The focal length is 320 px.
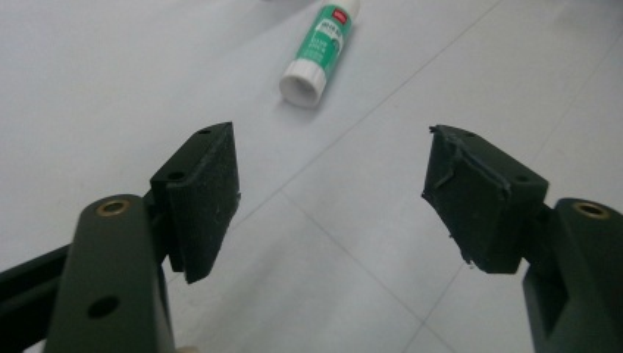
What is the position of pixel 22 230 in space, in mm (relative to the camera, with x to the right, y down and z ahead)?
(-134, 25, 146)

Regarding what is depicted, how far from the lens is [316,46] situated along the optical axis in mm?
189

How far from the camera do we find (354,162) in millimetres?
180

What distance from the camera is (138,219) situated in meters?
0.07

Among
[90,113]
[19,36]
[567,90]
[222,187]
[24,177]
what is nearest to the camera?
[222,187]

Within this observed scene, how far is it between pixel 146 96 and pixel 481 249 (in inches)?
7.56

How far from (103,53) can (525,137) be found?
0.28 metres

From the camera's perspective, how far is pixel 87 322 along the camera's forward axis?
48 millimetres

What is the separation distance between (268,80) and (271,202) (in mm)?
86

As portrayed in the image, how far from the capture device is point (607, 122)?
0.21m

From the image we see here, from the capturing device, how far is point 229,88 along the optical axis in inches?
7.85

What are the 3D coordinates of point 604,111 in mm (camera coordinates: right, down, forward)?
(204, -46, 220)

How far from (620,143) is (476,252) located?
0.661 ft

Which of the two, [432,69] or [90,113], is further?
[432,69]

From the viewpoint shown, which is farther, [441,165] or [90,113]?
[90,113]

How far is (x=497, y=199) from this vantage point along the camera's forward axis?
3.01 inches

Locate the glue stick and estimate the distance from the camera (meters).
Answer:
(318, 41), 0.191 meters

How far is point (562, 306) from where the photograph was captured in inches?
2.52
